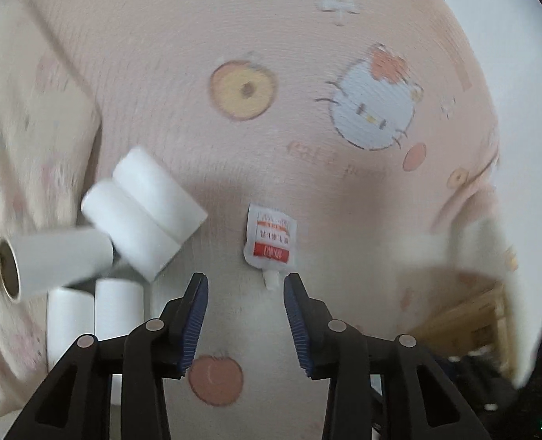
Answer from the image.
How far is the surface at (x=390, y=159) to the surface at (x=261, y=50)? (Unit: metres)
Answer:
About 0.285 meters.
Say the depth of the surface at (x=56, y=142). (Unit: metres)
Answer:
About 0.132 meters.
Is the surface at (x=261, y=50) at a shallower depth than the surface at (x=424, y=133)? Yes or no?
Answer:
Yes.
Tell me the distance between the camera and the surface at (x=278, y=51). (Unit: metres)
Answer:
About 0.190 meters.
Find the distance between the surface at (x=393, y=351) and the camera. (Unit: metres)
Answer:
About 0.068 meters.
